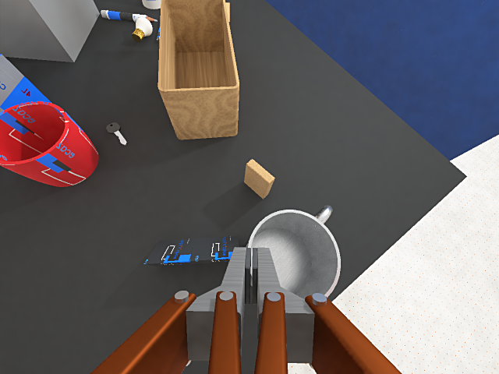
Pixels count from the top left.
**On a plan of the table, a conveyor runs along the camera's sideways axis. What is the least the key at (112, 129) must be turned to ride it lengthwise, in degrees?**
50°

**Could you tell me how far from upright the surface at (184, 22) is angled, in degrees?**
0°

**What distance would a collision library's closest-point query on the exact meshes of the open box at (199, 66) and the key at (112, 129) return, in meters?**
0.07 meters

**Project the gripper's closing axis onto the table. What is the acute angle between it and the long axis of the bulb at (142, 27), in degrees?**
79°

